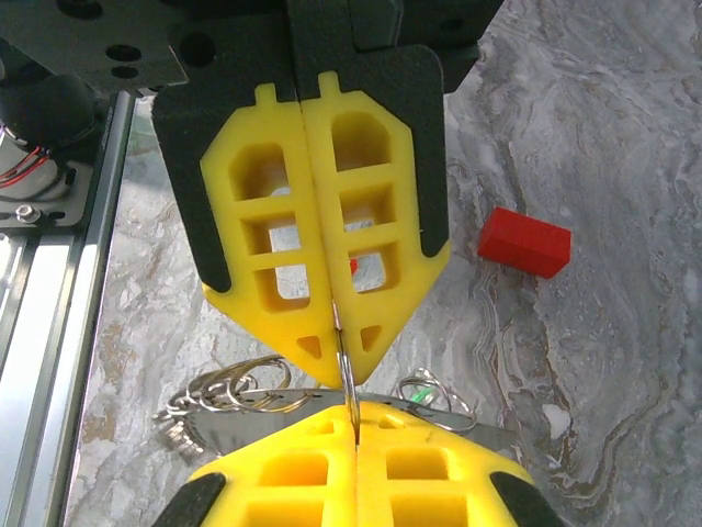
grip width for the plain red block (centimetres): 3.9
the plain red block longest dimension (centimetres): 6.5
